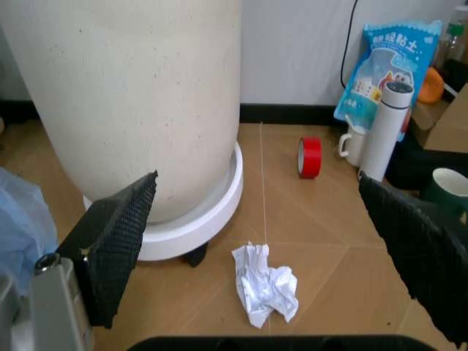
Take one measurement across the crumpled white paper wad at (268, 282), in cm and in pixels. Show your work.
Physical size ~ 13.1 cm
Endpoints: (236, 288), (296, 277)
Apparent size = sqrt((296 - 236)**2 + (288 - 277)**2) = 61 px
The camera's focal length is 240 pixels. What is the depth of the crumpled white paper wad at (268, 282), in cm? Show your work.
Distance = focal length * physical size / apparent size = 240 * 13.1 / 61 = 51.5 cm
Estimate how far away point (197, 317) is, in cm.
47.6
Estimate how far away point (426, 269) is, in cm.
8.2
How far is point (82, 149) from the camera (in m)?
0.369
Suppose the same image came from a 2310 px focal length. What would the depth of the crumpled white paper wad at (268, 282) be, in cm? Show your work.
Distance = focal length * physical size / apparent size = 2310 * 13.1 / 61 = 496.1 cm
